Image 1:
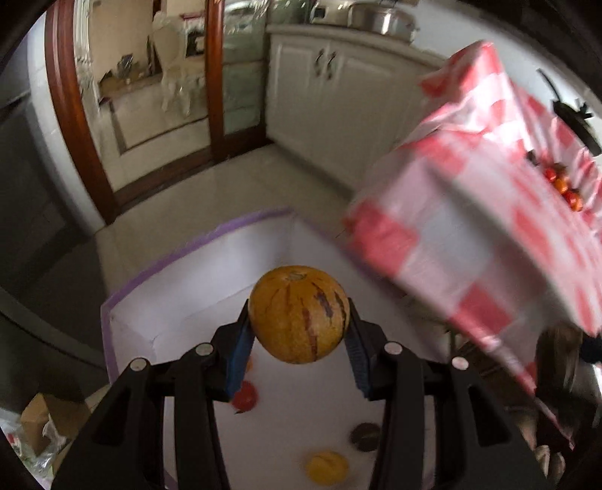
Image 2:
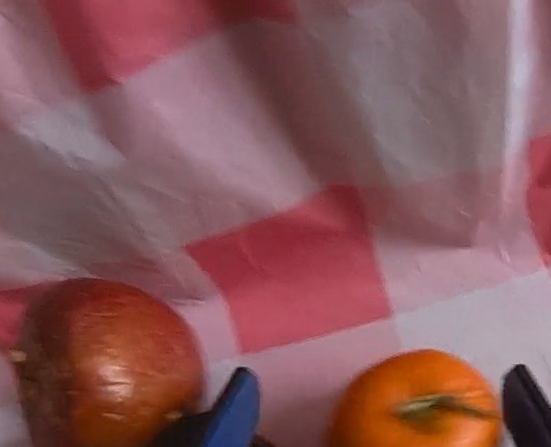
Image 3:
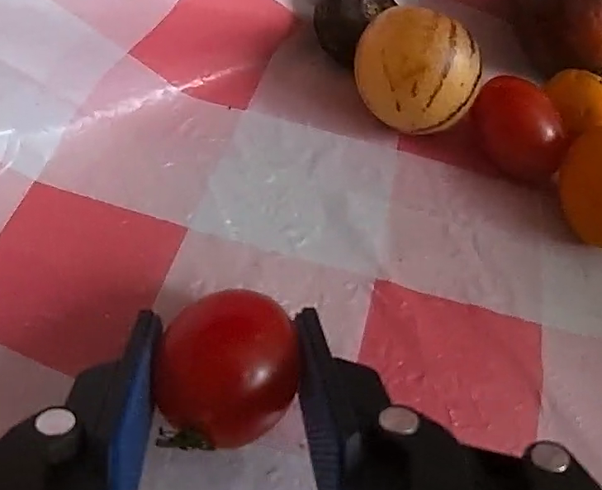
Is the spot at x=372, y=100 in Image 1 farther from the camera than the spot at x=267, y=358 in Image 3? yes
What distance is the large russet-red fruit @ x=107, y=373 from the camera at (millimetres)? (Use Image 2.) ~103 mm
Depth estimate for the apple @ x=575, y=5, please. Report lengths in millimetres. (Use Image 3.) ~177 mm
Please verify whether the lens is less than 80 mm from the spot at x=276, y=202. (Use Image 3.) no
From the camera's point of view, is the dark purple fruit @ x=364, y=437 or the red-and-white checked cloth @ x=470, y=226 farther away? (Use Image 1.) the dark purple fruit
